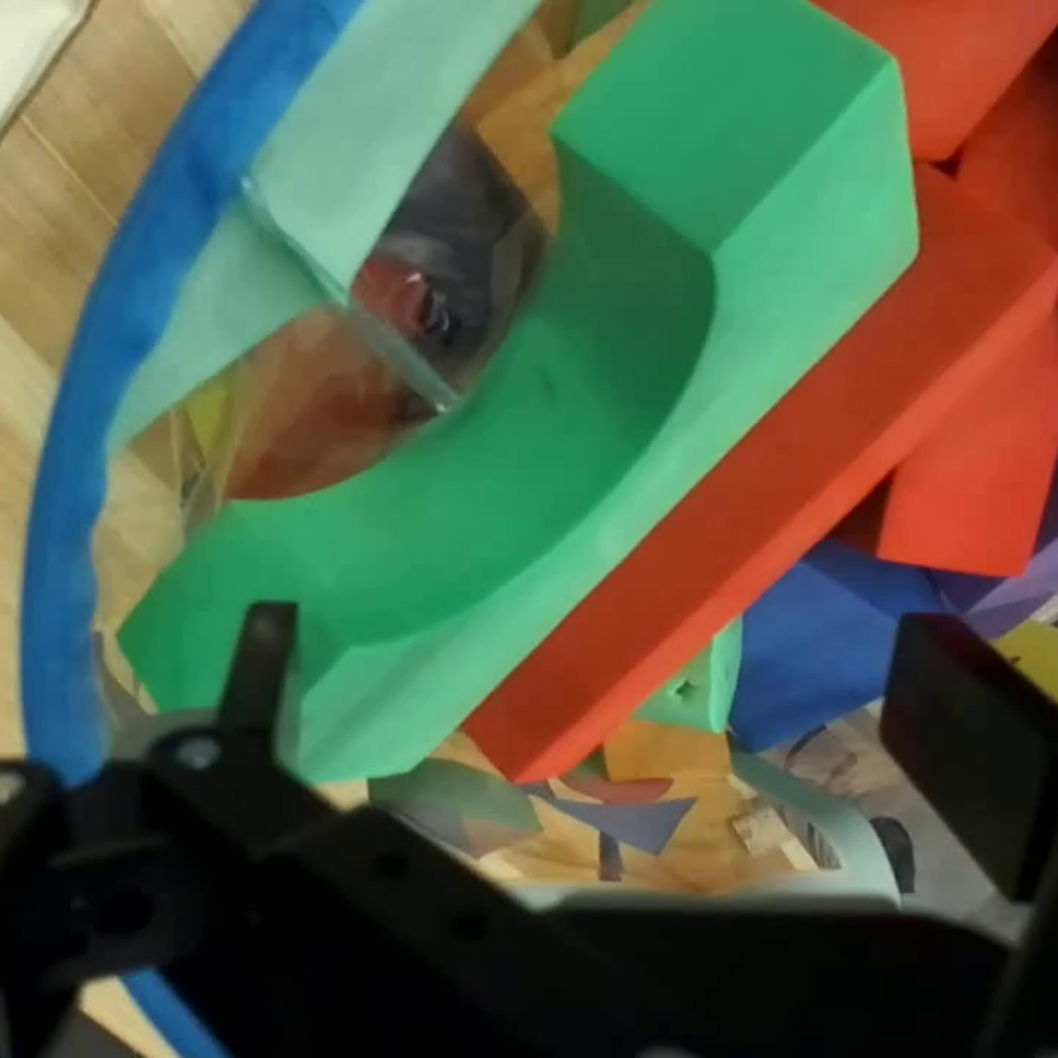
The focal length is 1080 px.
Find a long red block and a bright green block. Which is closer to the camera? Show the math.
Long red block: at (970, 296), depth ≈ 20.2 cm
Bright green block: at (735, 240), depth ≈ 15.7 cm
Comparison: 15.7 < 20.2
Closer: bright green block
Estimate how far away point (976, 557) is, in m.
0.24
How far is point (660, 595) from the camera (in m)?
0.22
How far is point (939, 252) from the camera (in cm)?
20.3
